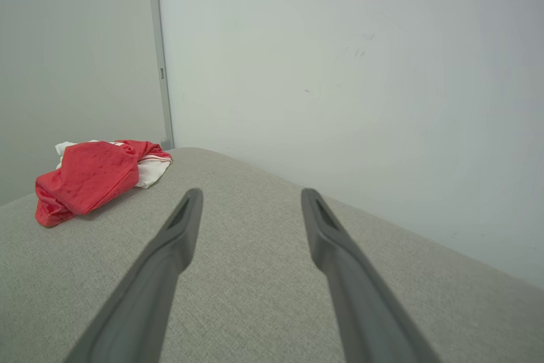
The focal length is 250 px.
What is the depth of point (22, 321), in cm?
24.7
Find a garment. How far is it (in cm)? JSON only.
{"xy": [93, 173], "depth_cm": 39.2}
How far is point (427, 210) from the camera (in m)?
0.511
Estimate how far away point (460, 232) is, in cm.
48.2
